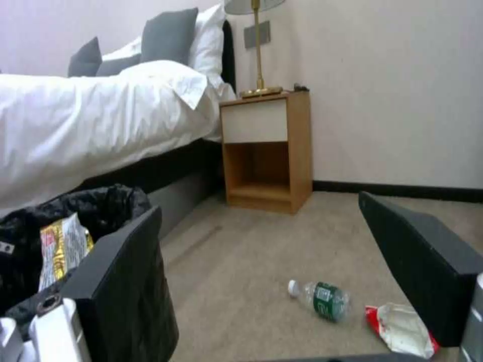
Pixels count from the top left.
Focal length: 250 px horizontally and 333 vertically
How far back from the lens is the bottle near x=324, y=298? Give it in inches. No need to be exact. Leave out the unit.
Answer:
24
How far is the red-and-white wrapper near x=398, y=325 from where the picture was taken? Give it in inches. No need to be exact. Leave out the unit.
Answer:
22
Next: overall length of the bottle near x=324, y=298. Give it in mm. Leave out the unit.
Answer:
167
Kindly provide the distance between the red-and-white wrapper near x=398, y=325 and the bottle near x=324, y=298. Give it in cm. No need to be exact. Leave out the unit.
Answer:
16
